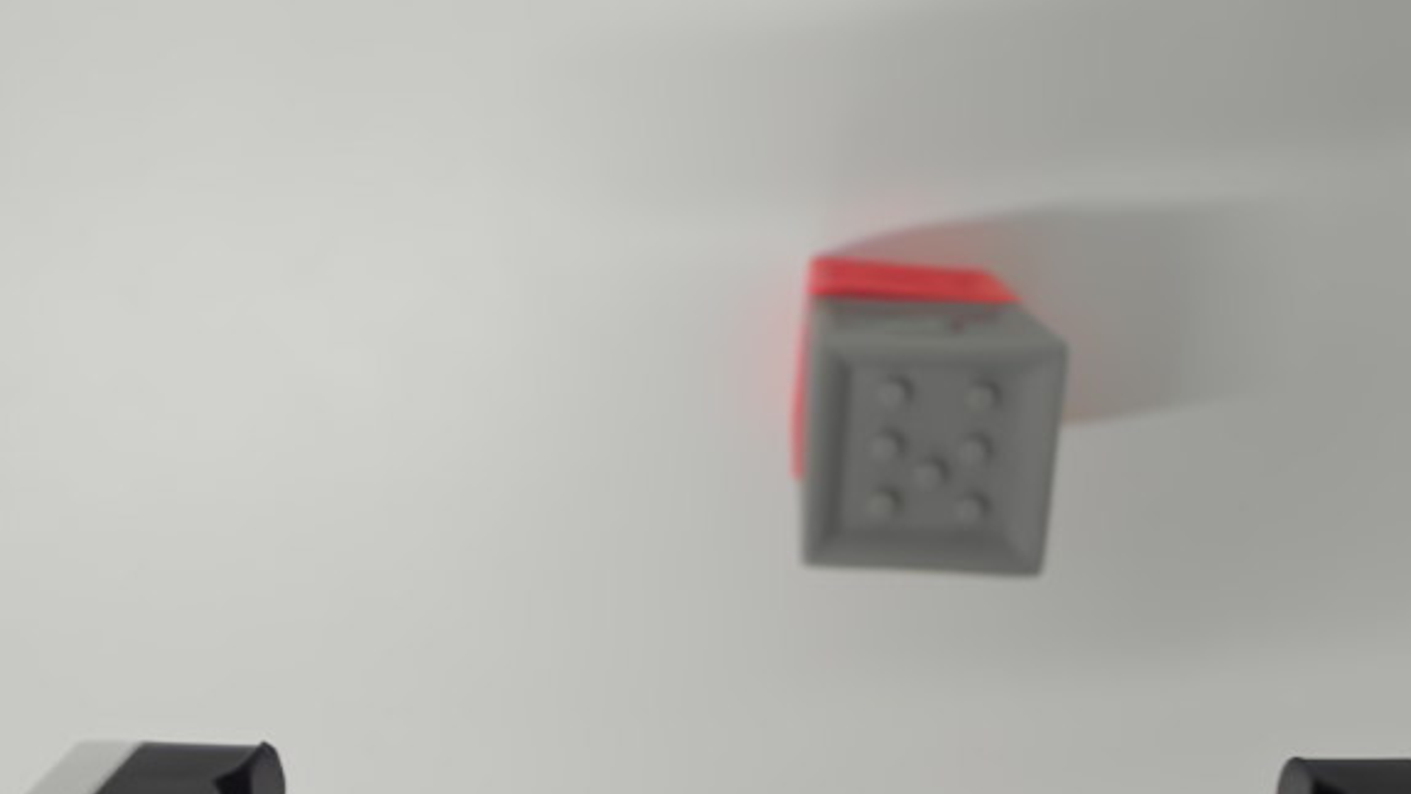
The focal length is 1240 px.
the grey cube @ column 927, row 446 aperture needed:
56 millimetres
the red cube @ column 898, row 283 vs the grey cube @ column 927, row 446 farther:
the red cube
